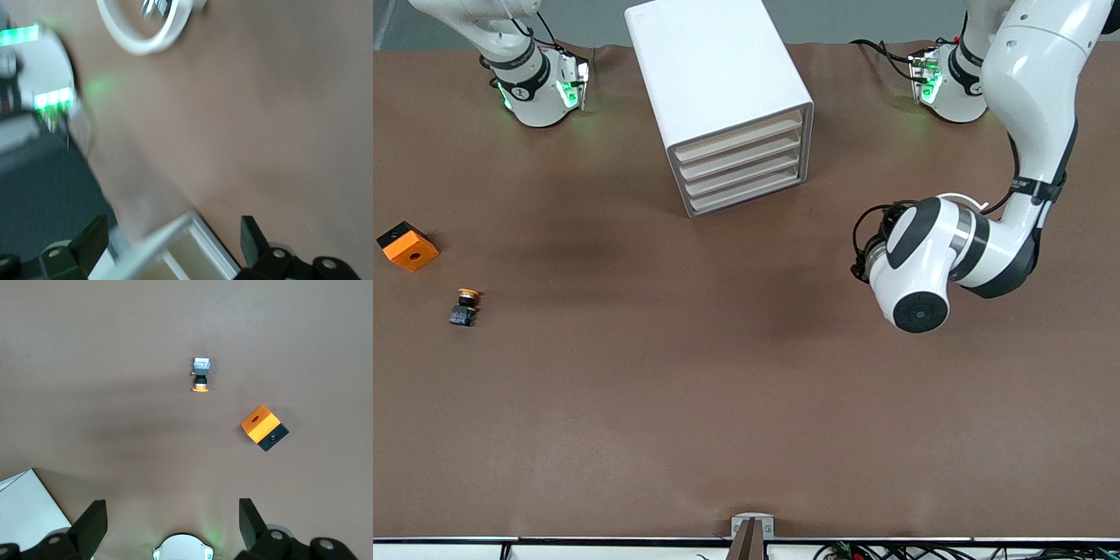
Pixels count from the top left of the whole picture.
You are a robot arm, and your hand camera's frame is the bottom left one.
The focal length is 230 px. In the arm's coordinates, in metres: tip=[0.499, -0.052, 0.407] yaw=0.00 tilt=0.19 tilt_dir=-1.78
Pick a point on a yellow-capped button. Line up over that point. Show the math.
Yellow-capped button: at (201, 373)
Going straight down, the gripper lands at: (188, 394)
Gap right in the picture ≈ 0.031 m
Gap up in the picture ≈ 0.055 m
Picture right, in the arm's axes = (cos(yaw), sin(yaw)) = (cos(0.00), sin(0.00)) = (1.000, 0.000)
Picture up, in the arm's axes = (-sin(yaw), cos(yaw)) = (0.000, 1.000)
Move = gap right × picture right + gap up × picture up = 0.031 × (1.000, 0.000) + 0.055 × (0.000, 1.000) = (0.031, 0.055) m
Goal = tip + move = (0.499, -0.052) + (0.031, 0.055) = (0.530, 0.003) m
Distance to move = √(0.031² + 0.055²) = 0.063 m
Lined up already (within 0.02 m)? 0.063 ≥ 0.02, so no
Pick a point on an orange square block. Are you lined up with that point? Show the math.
Orange square block: at (264, 427)
Going straight down, the gripper lands at: (188, 394)
Gap right in the picture ≈ 0.170 m
Gap up in the picture ≈ -0.059 m
Picture right, in the arm's axes = (cos(yaw), sin(yaw)) = (cos(0.00), sin(0.00)) = (1.000, 0.000)
Picture up, in the arm's axes = (-sin(yaw), cos(yaw)) = (0.000, 1.000)
Move = gap right × picture right + gap up × picture up = 0.170 × (1.000, 0.000) + (-0.059) × (0.000, 1.000) = (0.170, -0.059) m
Goal = tip + move = (0.499, -0.052) + (0.170, -0.059) = (0.669, -0.111) m
Distance to move = √(0.170² + (-0.059)²) = 0.180 m
Lined up (within 0.02 m)? 0.180 ≥ 0.02, so no
